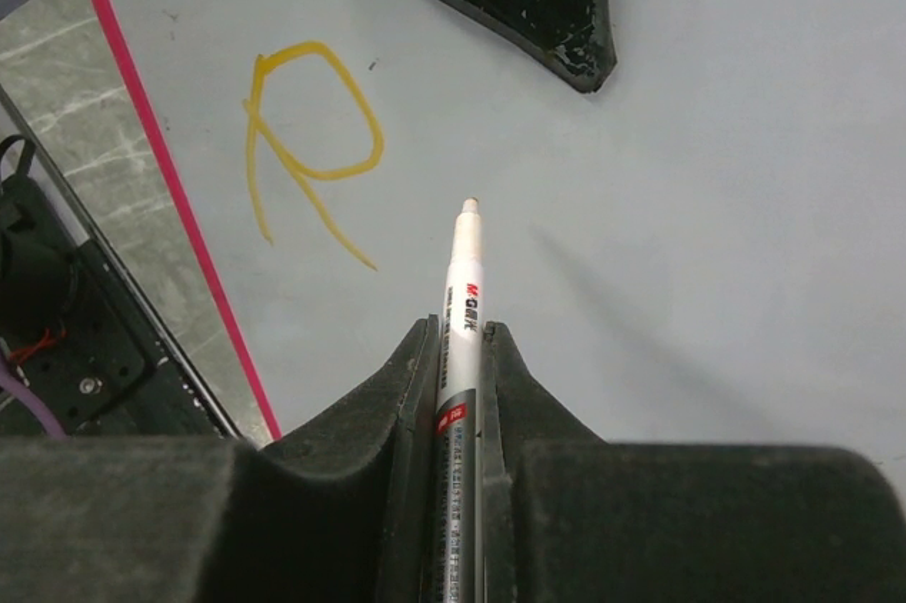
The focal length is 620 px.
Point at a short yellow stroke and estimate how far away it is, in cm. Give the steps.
Pixel: (300, 173)
Endpoints: (246, 155), (380, 155)
Size in the image = 380 - 246 = 134 px
Actual size ≈ 4.9 cm
Distance = focal length × actual size / size in the image = 620 × 4.9 / 134 = 22.7 cm
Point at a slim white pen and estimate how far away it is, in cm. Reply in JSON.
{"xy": [460, 420], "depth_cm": 11.2}
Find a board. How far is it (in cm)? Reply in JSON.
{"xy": [785, 217], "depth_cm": 21.3}
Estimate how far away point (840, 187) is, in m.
0.20
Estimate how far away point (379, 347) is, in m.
0.27
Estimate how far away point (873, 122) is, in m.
0.19
